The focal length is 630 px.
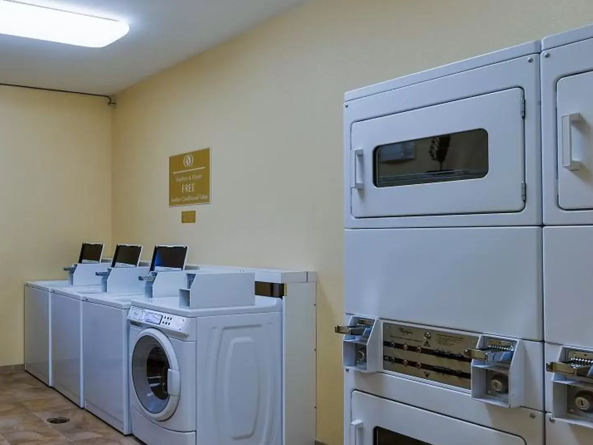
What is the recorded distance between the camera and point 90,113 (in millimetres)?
6330

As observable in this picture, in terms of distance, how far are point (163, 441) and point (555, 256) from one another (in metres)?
2.59

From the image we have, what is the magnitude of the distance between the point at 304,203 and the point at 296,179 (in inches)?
6.6

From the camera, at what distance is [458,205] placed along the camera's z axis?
7.17 feet

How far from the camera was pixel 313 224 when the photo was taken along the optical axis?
4.03 m

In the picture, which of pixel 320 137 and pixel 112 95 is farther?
pixel 112 95

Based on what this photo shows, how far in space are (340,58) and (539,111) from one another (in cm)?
206

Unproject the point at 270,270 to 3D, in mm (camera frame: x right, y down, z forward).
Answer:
(-185, 309, 4148)

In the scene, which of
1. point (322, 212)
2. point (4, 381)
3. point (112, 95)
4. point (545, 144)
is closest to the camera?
point (545, 144)

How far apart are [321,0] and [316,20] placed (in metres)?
0.12

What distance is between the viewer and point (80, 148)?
20.5 feet

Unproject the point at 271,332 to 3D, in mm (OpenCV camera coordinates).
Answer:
(-165, 660, 3828)

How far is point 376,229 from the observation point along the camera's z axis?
2441 mm

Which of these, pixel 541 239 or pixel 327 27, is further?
pixel 327 27

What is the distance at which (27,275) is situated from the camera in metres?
5.85

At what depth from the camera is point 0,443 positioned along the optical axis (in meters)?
3.74

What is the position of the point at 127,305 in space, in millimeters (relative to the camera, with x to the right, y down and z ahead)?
(-1116, 548, 4061)

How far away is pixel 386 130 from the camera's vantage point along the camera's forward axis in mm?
2408

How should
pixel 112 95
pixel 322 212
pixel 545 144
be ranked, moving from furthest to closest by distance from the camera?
1. pixel 112 95
2. pixel 322 212
3. pixel 545 144

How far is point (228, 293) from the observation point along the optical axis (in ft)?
12.3

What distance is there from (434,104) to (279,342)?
2026 millimetres

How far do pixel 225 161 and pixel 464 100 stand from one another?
2.87 metres

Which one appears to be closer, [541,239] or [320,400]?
[541,239]
